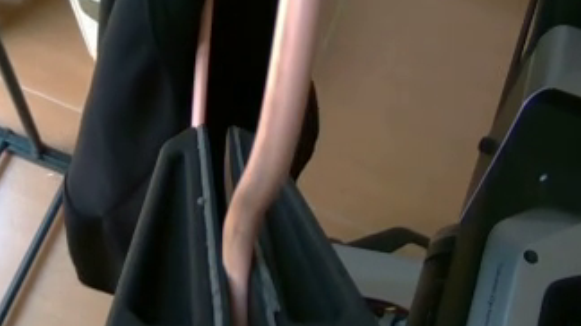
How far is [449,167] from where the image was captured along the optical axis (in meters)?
1.30

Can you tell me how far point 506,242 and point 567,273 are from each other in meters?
0.03

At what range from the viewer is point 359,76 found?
4.478 ft

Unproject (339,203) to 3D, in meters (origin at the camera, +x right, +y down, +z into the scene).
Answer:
(0.093, 0.082, 1.224)

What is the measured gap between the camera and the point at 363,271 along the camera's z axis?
3.046 ft

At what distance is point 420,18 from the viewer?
4.780 feet

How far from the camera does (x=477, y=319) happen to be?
0.33 metres

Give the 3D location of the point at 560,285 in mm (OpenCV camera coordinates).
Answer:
(140, 66, 341)

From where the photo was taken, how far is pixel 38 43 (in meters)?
1.25

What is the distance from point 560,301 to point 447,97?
1.07 m

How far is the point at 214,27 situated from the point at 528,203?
0.967ft

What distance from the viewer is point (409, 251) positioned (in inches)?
41.31

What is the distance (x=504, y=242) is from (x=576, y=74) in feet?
0.38

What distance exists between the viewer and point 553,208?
38.2 cm

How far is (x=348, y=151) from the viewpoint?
1279 mm

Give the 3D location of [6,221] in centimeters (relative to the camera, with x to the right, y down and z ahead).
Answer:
(-55.3, 11.4, 105.7)
